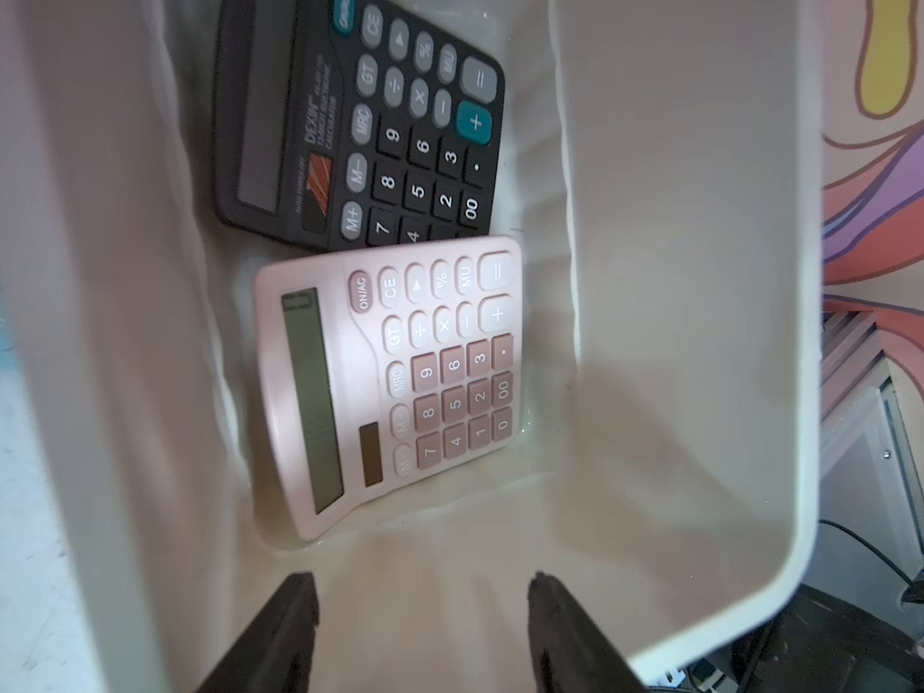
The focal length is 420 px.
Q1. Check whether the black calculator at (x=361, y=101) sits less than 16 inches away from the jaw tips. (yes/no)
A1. yes

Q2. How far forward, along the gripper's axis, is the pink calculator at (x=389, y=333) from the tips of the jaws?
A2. 4.7 inches

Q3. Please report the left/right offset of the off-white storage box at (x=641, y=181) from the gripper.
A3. right 4.2 inches

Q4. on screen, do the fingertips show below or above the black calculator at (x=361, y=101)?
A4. below

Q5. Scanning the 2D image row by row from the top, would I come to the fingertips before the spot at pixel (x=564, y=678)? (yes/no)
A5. yes

